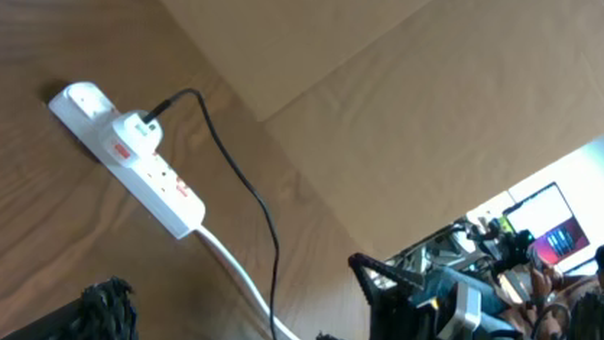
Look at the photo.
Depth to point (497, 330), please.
44.5 centimetres.

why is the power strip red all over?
It isn't, it's mostly white.

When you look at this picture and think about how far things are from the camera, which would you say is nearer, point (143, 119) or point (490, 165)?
Point (143, 119).

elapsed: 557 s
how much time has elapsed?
557 s

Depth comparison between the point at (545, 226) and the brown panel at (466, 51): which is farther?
The point at (545, 226).

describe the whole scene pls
The view is tilted, with a wood-grain surface on the left and plain brown panels running across the top and middle. A white extension strip lies on the wood with one plug in it, and a black cable and a white cable run down toward the bottom edge. Dark gripper parts show along the bottom, and at the right there's a bright, cluttered background with a screen and what looks like someone's hand.

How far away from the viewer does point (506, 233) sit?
272.6 centimetres.

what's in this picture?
A white power strip with a white plug and black cable sits on a brown wood-grain surface, with plain brown panels beside it and a cluttered area with a screen at the right.

